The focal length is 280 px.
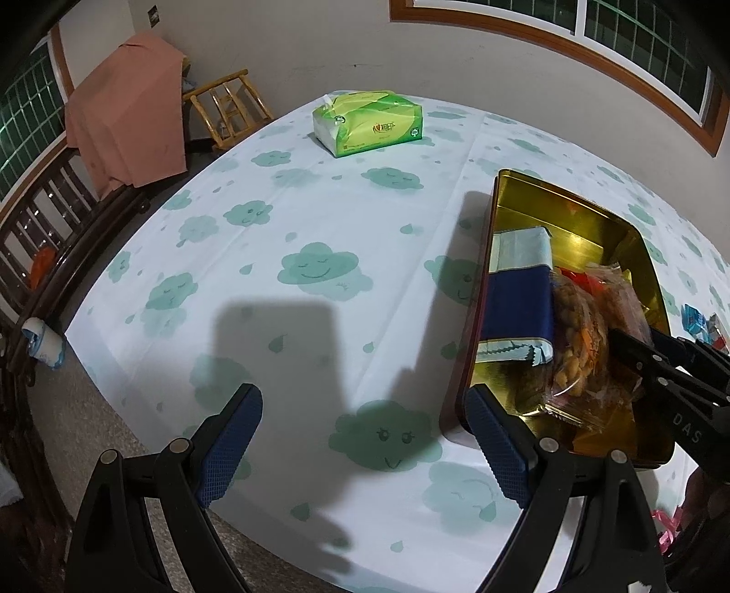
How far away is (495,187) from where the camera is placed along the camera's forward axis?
0.658 ft

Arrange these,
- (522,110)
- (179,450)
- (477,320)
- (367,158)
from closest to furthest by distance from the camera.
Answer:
(179,450)
(477,320)
(367,158)
(522,110)

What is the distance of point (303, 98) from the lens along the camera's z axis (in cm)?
115.0

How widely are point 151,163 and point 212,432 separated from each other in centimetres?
199.1

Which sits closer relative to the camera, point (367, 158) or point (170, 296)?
point (170, 296)

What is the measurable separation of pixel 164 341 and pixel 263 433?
12.7cm

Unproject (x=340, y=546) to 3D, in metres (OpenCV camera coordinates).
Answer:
(-0.014, 0.137, 0.120)

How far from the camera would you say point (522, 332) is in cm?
14.8

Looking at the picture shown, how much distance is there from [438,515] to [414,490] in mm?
23

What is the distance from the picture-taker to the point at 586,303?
0.453ft

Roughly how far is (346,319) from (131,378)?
0.20 meters

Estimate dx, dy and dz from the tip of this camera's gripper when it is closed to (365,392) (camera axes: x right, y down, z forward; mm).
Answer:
(1, 16, 40)

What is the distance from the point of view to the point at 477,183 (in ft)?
0.93

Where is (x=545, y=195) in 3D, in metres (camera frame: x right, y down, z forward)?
(0.176, -0.111, 0.213)

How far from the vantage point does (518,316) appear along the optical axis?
15.6 centimetres

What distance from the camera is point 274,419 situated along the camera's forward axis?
164 millimetres

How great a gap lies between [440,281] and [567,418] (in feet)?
0.45

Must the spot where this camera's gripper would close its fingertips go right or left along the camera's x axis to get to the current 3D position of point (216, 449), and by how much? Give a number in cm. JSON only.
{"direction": "left", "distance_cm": 4.3}

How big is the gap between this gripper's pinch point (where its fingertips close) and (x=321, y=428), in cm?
5.4

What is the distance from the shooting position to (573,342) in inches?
5.12

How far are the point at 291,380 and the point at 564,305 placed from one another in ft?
0.60

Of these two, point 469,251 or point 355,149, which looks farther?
point 355,149

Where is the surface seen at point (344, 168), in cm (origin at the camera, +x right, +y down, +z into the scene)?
(-2.4, -17.0, 30.8)

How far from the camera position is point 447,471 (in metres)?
0.14

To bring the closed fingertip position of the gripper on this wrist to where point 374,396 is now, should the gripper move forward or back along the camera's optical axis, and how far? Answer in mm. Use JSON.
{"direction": "forward", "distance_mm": 39}

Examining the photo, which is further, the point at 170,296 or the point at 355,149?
the point at 355,149

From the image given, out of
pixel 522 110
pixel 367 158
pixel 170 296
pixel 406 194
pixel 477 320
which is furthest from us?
pixel 522 110
